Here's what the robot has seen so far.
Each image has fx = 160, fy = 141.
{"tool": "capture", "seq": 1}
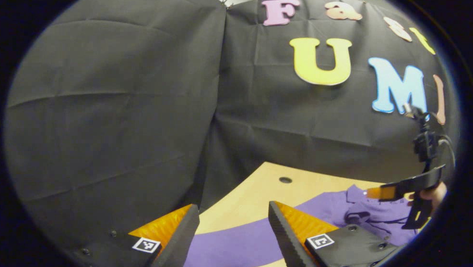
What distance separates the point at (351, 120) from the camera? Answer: 0.603 metres
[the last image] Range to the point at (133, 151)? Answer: 0.631 metres
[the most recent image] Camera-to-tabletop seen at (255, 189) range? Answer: 0.513 metres
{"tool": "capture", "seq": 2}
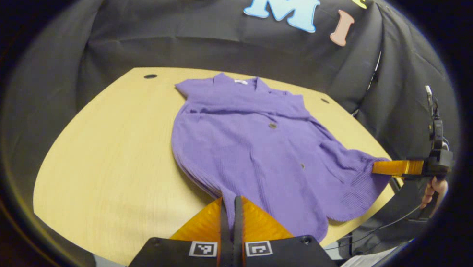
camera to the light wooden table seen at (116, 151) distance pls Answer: 0.239 metres
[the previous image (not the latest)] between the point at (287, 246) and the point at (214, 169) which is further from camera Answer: the point at (214, 169)
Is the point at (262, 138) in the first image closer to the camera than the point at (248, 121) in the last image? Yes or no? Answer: no
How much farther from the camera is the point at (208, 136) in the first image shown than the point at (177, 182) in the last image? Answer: 0.856 metres
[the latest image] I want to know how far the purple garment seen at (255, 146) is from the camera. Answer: 0.320 metres
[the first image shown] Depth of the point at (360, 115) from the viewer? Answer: 0.570 metres
